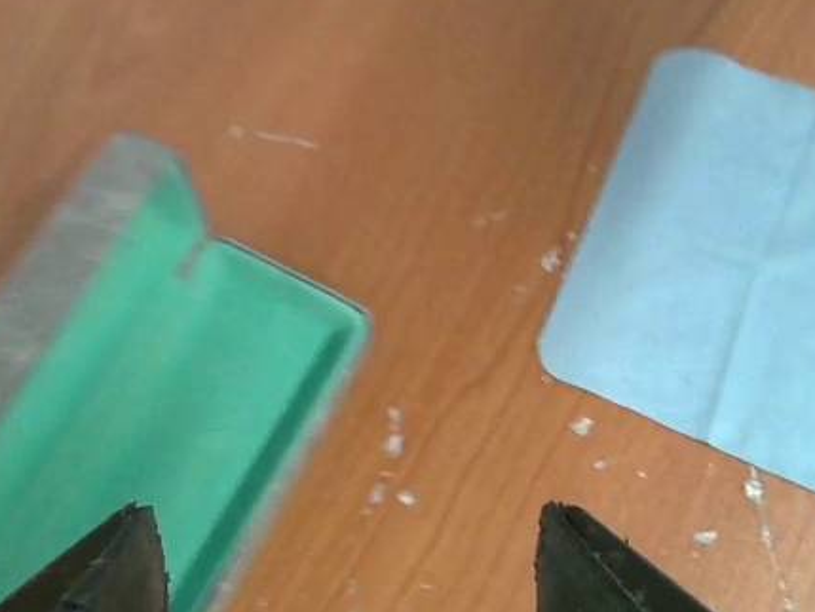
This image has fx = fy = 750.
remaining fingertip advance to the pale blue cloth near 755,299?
Roughly 5.7 in
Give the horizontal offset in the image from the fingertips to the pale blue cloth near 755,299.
5.2 in right
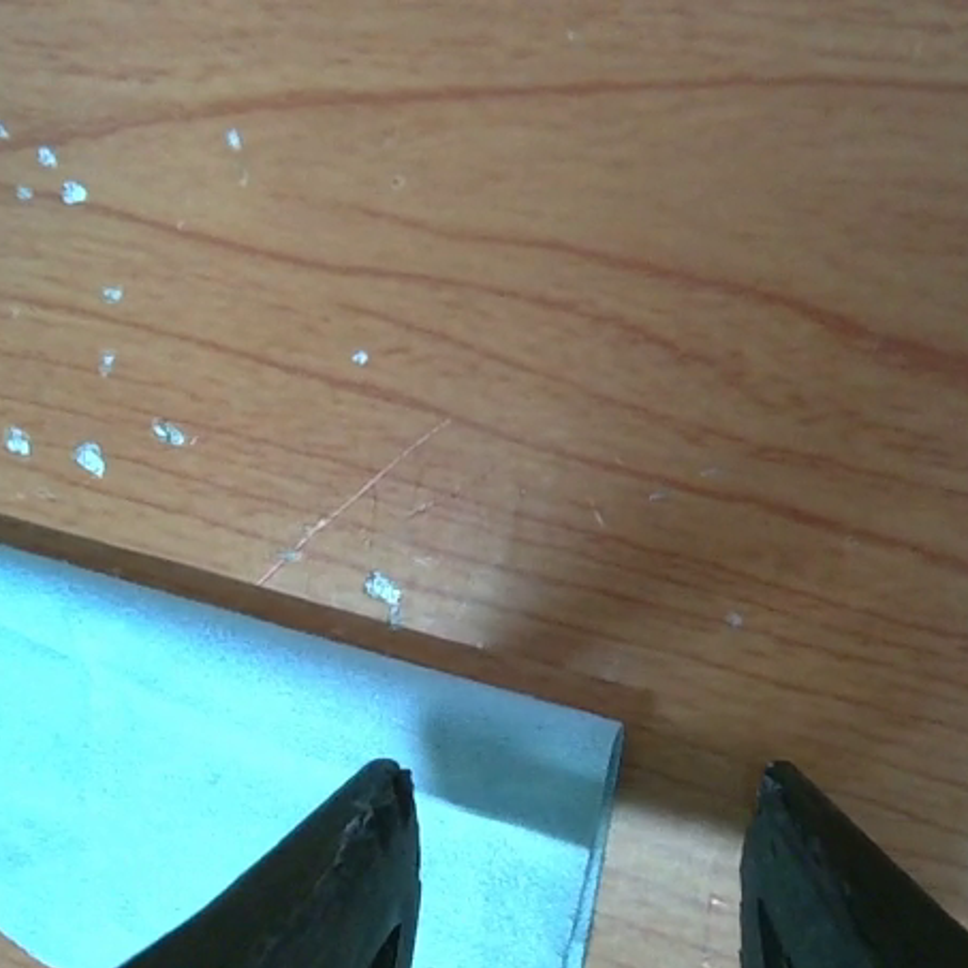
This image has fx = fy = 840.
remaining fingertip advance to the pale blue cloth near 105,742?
Roughly 0.8 in
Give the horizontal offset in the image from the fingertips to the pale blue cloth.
2.7 in left
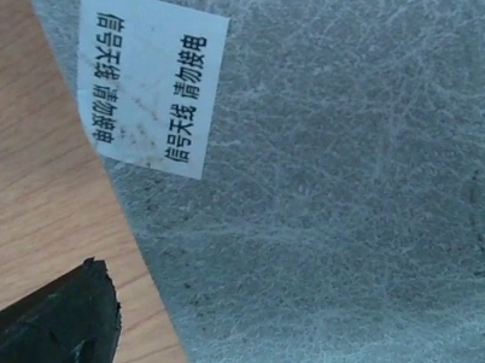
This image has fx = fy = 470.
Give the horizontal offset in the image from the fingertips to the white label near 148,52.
0.9 in left
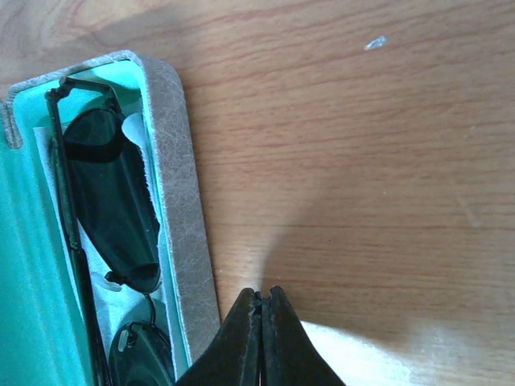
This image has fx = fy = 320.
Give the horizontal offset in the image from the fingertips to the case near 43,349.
3.1 in left
